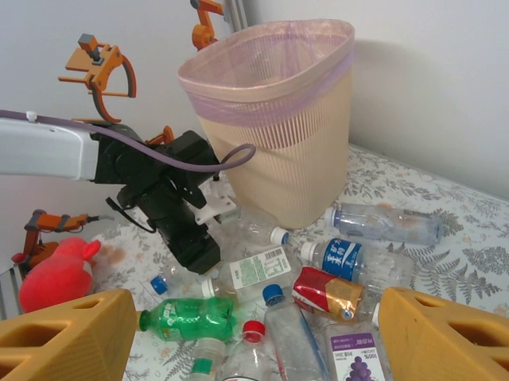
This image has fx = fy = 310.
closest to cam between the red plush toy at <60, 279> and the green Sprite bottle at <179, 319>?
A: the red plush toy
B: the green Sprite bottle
B: the green Sprite bottle
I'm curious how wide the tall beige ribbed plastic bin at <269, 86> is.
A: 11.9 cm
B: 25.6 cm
B: 25.6 cm
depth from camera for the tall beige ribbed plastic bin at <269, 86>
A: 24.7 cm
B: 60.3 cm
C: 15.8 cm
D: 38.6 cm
D: 38.6 cm
